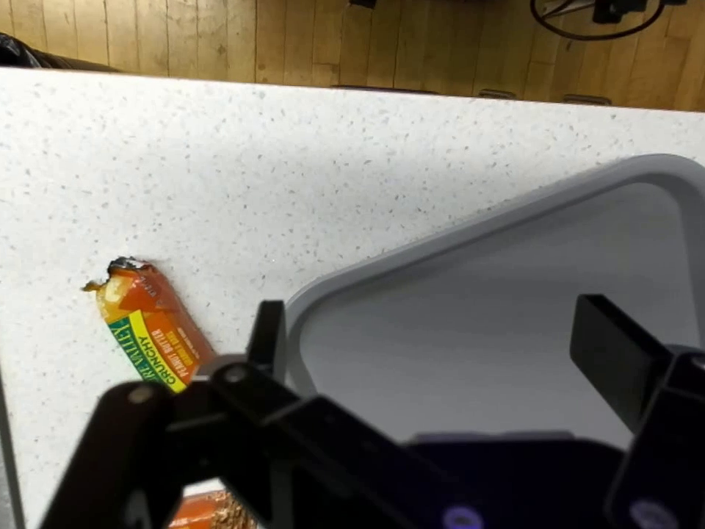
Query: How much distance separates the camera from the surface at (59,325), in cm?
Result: 33.1
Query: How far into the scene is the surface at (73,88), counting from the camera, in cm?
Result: 28.6
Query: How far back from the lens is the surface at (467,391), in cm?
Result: 38.4
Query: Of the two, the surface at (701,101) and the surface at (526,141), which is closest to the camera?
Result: surface at (526,141)
